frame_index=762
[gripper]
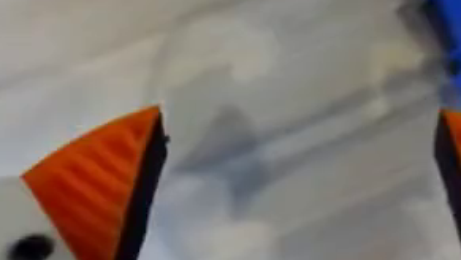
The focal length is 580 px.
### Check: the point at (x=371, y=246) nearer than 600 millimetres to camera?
yes

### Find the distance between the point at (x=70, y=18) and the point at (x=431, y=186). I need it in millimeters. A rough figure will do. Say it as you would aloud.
two hundred fifty-eight millimetres

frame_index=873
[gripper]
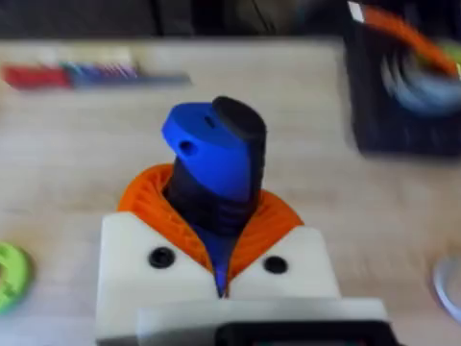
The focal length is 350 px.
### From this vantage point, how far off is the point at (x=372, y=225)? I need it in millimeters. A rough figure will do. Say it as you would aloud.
five hundred twenty-four millimetres

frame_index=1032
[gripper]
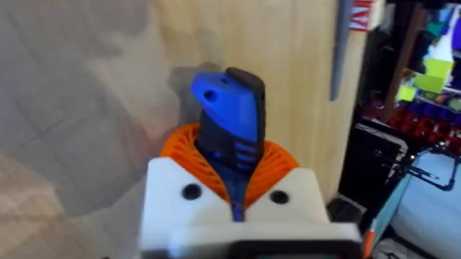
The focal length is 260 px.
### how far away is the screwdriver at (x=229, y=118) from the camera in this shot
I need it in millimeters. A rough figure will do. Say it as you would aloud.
one hundred sixty-five millimetres

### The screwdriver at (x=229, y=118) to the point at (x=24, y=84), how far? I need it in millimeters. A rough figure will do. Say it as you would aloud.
one hundred three millimetres

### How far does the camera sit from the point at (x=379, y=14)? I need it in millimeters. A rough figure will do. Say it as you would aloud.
three hundred ten millimetres

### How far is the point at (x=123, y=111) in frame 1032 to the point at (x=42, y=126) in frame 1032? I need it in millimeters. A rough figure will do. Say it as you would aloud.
thirty-nine millimetres

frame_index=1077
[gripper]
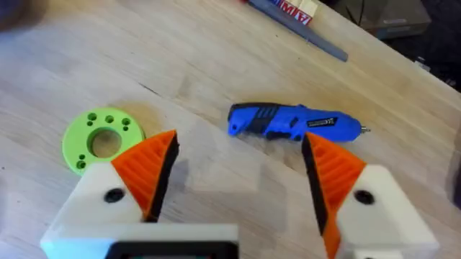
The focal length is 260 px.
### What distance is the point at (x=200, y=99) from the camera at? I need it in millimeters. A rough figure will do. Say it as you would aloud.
three hundred seventy-nine millimetres

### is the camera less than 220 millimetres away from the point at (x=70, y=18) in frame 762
no

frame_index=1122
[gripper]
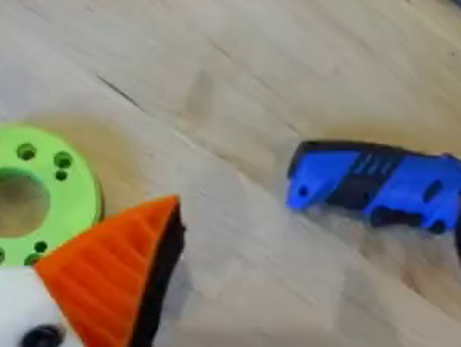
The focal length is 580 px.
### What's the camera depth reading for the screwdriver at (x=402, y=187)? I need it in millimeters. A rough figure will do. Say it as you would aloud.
three hundred thirty-four millimetres

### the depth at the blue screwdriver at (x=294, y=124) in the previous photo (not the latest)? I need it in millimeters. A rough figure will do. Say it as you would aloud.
three hundred fifty-one millimetres

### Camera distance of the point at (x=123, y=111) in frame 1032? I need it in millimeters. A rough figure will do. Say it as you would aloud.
one hundred fifty-one millimetres

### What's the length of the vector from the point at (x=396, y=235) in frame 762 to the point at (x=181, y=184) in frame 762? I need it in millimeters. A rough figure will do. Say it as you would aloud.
one hundred forty-seven millimetres

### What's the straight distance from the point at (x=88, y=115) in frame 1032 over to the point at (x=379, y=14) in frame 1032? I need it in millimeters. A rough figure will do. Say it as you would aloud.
three hundred twenty-seven millimetres

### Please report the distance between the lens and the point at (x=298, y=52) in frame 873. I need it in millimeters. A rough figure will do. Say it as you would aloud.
six hundred fifty-seven millimetres

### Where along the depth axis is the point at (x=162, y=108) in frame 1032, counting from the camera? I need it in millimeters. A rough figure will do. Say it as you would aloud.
one hundred sixty-nine millimetres

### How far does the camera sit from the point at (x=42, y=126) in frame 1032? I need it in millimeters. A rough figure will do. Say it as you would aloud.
one hundred twenty-four millimetres

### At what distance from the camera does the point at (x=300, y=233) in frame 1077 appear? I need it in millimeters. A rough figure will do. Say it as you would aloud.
three hundred sixty-seven millimetres

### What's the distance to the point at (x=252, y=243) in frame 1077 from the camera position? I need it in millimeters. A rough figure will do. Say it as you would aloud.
three hundred forty-six millimetres

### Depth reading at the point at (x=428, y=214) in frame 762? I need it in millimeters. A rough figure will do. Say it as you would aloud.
three hundred eighty-five millimetres

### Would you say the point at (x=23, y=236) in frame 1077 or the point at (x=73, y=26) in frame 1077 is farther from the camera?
the point at (x=73, y=26) in frame 1077

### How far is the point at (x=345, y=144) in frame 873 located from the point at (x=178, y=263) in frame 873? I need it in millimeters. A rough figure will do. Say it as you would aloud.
four hundred ninety-seven millimetres

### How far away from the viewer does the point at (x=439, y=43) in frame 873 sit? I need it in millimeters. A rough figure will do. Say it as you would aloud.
five hundred seventy-three millimetres

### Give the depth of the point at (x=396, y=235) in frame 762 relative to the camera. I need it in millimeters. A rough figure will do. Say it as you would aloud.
three hundred eighty-five millimetres

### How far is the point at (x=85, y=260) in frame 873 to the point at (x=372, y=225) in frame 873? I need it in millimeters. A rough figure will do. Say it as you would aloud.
four hundred ten millimetres

